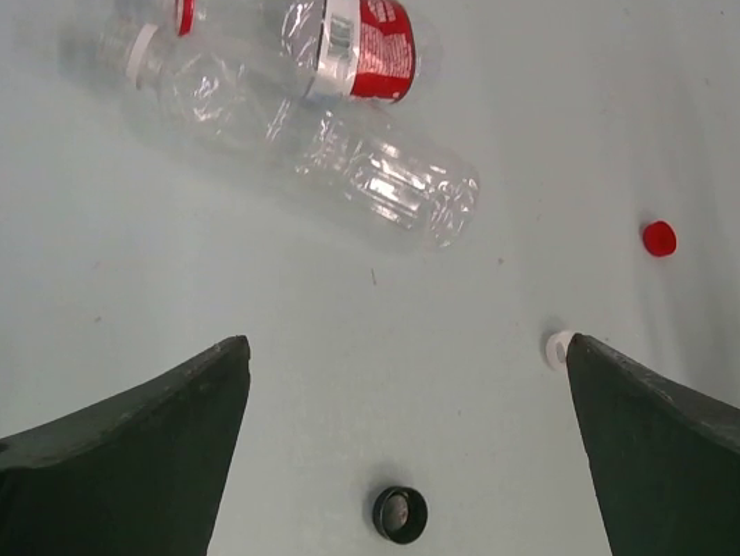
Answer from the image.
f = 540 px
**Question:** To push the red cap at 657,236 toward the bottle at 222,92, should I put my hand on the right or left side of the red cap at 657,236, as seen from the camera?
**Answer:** Right.

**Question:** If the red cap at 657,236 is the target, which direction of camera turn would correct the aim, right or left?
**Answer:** Right.

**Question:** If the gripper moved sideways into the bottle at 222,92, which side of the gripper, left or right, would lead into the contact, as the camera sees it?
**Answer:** Left.

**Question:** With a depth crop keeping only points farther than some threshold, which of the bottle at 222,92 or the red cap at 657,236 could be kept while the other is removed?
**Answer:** The red cap.

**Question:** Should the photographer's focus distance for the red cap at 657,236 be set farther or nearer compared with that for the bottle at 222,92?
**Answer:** Farther.

